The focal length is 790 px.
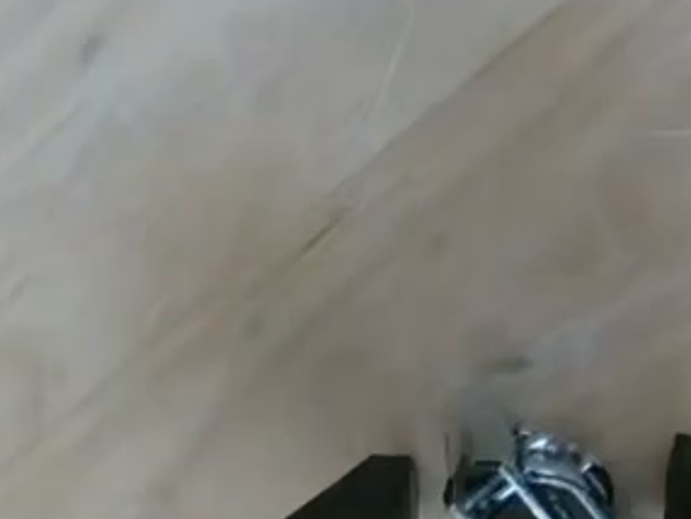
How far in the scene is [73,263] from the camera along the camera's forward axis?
0.097 m

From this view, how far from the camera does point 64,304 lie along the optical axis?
0.100 metres

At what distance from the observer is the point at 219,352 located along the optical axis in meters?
0.097

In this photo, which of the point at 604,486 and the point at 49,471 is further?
the point at 49,471

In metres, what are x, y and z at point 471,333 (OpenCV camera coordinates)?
(0.014, 0.008, 0.087)

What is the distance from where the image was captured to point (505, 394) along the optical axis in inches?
3.51

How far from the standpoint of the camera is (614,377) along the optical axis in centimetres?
8.5

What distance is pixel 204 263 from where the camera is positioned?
0.093m

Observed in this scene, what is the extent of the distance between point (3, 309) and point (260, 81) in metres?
0.045

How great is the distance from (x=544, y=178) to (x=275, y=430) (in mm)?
46

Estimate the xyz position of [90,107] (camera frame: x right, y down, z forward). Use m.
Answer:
(-0.026, -0.016, 0.090)

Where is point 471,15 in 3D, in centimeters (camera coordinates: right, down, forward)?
(1.2, -2.3, 7.6)

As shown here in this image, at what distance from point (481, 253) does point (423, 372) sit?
0.016 m

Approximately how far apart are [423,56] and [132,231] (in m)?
0.039

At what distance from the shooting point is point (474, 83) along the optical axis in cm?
7.8

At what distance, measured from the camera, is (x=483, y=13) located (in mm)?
75

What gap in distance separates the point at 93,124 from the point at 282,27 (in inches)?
0.95

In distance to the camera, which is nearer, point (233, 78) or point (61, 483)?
point (233, 78)

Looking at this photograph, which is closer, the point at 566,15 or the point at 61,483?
the point at 566,15

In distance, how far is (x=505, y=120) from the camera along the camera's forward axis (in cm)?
7.8
